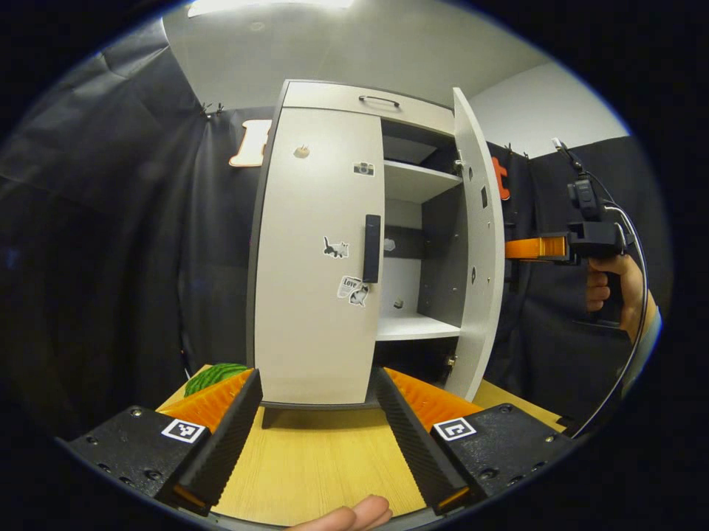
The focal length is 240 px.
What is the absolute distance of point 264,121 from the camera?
79.4 centimetres

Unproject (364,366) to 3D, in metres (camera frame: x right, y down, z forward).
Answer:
(0.029, 0.251, 0.479)

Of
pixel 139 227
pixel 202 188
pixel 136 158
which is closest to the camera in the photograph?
pixel 136 158

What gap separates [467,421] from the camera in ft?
0.225

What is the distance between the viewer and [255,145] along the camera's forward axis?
78.7 cm

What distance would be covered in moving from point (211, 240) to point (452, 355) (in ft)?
3.001

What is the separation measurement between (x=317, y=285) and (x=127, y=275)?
56.0 centimetres

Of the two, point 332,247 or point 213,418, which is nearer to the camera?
point 213,418

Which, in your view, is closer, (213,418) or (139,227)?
(213,418)

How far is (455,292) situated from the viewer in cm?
59.6

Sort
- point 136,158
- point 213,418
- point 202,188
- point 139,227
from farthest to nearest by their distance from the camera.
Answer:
point 202,188, point 139,227, point 136,158, point 213,418

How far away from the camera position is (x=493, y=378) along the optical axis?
2.919ft

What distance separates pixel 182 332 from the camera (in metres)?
0.741

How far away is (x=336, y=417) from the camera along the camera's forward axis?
0.579 metres

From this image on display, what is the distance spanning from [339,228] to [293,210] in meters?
0.100

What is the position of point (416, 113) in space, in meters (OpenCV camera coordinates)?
(0.193, -0.476, 0.513)

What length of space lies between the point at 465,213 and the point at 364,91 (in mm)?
464

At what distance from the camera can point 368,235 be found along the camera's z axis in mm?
441

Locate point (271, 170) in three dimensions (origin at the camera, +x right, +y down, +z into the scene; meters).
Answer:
(-0.165, -0.226, 0.431)

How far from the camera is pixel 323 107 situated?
0.460 metres

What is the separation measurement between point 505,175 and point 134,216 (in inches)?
59.99

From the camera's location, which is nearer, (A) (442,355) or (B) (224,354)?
(A) (442,355)

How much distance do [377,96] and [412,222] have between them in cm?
48.5
